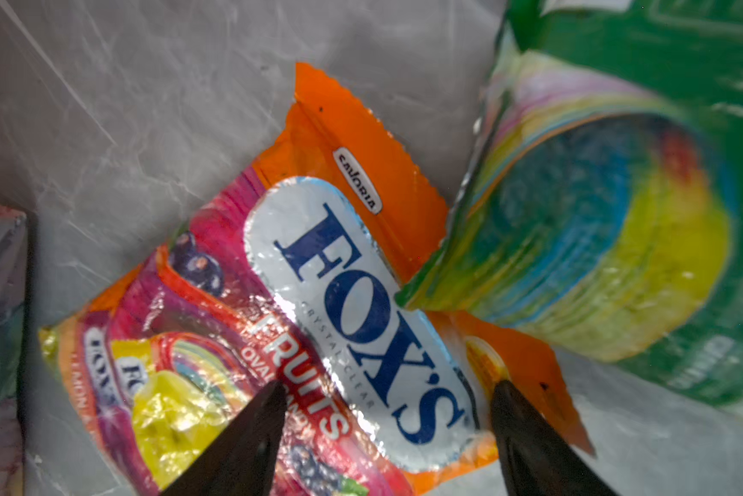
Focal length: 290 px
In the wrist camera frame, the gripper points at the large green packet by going up.
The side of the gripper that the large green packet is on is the right.
